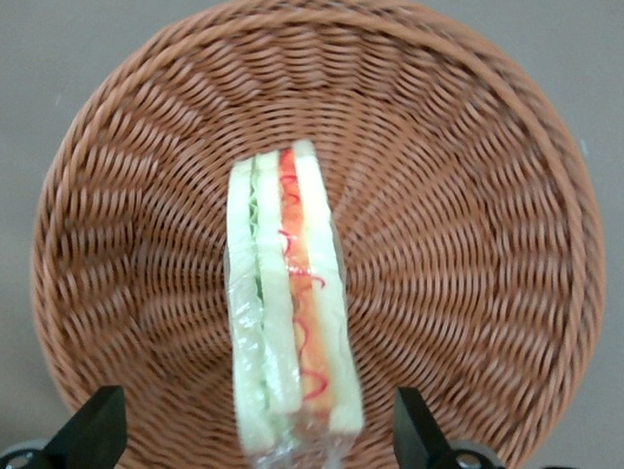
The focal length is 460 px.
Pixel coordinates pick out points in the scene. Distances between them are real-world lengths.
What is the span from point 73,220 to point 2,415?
6.50 inches

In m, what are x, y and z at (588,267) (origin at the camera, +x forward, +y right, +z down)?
(0.235, 0.140, 0.017)

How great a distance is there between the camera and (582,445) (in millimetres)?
306

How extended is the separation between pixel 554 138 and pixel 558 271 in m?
0.070

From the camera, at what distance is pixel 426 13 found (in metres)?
0.219

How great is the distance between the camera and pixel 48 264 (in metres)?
0.232

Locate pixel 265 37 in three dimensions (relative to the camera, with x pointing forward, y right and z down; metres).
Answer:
(0.230, -0.023, -0.098)

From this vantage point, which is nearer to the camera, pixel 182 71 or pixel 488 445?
pixel 182 71

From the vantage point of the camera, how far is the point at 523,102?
0.224 meters

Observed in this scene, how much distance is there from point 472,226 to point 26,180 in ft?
0.900

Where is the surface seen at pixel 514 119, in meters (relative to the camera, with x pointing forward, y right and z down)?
(0.231, 0.100, -0.056)

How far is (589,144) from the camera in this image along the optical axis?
0.926 feet

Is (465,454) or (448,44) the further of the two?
(448,44)

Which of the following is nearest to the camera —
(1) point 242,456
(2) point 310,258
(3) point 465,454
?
(3) point 465,454

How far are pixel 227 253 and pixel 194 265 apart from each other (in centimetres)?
5.5

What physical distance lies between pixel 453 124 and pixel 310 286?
0.128 meters

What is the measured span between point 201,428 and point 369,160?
0.637 feet

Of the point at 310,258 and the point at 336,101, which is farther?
the point at 336,101

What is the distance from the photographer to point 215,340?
27.9cm

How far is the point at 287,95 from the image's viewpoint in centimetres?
26.5

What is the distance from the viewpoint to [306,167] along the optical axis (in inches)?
9.24

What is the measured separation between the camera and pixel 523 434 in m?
0.243

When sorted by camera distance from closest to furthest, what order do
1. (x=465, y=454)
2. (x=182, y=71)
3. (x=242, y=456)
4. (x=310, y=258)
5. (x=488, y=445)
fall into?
1. (x=465, y=454)
2. (x=310, y=258)
3. (x=182, y=71)
4. (x=488, y=445)
5. (x=242, y=456)
